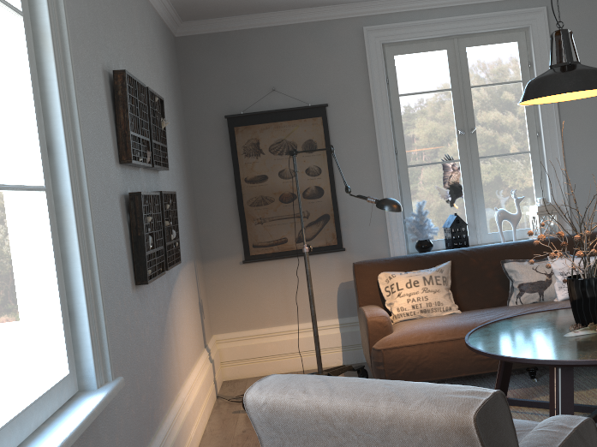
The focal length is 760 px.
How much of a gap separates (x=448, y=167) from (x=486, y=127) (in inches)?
17.3

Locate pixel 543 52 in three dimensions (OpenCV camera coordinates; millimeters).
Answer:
(1904, -1328, 5807)

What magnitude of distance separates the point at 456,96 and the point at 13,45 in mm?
4003

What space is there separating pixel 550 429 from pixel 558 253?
67.7 inches

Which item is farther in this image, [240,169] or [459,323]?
[240,169]

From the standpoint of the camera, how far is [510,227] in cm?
592

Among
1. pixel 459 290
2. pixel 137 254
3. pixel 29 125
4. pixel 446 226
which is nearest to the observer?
pixel 29 125

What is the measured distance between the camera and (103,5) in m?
3.44

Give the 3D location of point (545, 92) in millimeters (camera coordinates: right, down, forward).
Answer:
(1183, -627, 3588)

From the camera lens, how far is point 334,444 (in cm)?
213

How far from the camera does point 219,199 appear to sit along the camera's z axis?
5845mm

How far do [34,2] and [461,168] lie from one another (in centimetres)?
400

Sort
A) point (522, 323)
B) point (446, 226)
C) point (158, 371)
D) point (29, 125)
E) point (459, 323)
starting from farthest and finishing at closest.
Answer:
point (446, 226) → point (459, 323) → point (522, 323) → point (158, 371) → point (29, 125)

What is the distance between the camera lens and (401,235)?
5851 millimetres

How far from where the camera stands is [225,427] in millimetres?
4631

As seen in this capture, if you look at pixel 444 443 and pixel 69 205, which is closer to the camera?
pixel 444 443

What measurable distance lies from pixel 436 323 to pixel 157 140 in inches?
80.4

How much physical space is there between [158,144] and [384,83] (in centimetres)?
233

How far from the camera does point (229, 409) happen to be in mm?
5022

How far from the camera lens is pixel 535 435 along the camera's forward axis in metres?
2.26

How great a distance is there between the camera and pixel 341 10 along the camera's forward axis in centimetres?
576

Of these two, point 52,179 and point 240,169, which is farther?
point 240,169

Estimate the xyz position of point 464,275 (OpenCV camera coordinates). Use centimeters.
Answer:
(115, 36, 524)
